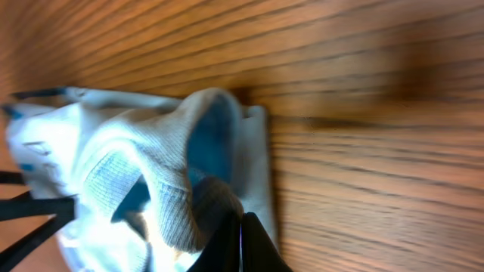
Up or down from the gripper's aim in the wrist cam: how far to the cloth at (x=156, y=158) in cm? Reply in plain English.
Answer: Looks like 1.7 cm up.
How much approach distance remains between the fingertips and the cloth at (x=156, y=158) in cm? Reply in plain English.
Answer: The cloth at (x=156, y=158): 2.1 cm.
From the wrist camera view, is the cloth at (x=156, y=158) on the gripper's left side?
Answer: yes
